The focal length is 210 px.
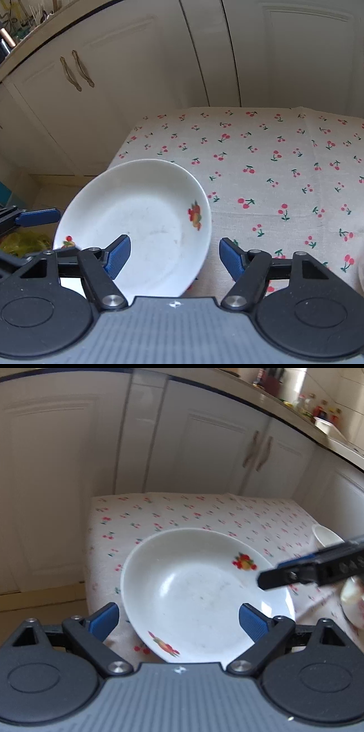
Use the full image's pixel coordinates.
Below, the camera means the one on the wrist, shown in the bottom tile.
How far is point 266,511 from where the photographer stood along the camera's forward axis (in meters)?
0.43

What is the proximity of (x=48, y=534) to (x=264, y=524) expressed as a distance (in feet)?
1.83

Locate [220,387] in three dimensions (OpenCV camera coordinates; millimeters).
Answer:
(97, -404, 394)

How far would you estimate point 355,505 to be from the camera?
2.054 ft

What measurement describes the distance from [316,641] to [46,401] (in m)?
0.54

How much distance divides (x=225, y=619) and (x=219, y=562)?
76 millimetres

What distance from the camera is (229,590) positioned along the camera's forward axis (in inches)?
9.24

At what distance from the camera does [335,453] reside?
0.65 m

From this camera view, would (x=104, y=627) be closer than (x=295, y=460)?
Yes

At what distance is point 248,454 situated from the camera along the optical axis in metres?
0.63

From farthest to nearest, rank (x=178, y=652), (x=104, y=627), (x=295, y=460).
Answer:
1. (x=295, y=460)
2. (x=178, y=652)
3. (x=104, y=627)

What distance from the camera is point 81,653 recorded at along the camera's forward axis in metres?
0.07

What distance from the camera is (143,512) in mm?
309

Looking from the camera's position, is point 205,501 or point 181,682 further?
point 205,501

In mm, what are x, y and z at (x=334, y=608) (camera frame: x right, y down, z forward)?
(237, 89, 251)

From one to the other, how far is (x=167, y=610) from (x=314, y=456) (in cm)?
97.7

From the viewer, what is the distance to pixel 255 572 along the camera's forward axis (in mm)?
243
